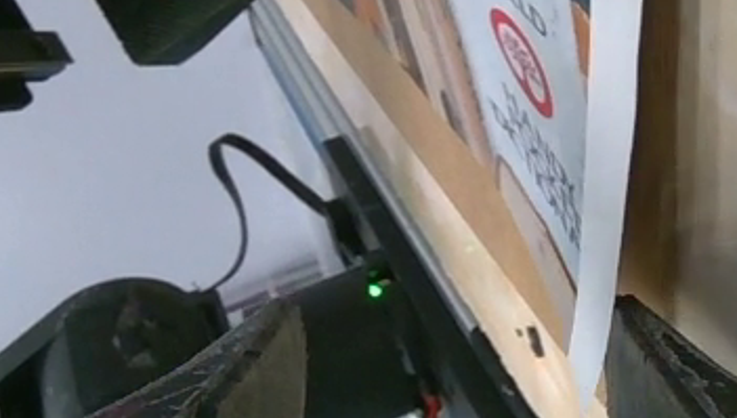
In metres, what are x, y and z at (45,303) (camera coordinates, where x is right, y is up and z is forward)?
(-0.227, -0.067, 0.680)

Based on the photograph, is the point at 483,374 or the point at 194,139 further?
the point at 194,139

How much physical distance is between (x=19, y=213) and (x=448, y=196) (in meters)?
0.45

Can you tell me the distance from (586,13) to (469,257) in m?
0.15

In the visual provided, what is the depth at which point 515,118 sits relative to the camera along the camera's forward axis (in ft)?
0.58

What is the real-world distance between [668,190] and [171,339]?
0.24 metres

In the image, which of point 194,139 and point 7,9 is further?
point 194,139

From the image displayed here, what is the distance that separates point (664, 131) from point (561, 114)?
0.097 feet

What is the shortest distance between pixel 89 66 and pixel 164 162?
0.288 feet

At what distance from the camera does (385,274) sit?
0.36 m

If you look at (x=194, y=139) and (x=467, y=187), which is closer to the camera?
(x=467, y=187)

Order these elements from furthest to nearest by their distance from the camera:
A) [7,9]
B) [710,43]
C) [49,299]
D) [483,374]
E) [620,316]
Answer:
1. [49,299]
2. [483,374]
3. [7,9]
4. [620,316]
5. [710,43]

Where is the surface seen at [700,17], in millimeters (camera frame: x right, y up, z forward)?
(40, 23, 106)

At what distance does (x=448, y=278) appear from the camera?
1.018 feet

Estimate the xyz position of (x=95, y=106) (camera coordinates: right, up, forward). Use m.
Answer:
(-0.173, 0.066, 0.608)

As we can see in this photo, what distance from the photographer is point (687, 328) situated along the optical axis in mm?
142

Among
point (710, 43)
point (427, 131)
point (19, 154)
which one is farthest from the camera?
point (19, 154)

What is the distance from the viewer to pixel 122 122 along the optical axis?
620mm

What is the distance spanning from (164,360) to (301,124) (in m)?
0.22

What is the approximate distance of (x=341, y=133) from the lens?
41.7 centimetres

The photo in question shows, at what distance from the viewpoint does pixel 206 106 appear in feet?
2.08

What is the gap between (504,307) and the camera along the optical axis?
0.828 ft

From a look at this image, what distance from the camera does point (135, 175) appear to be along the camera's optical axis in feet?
2.12
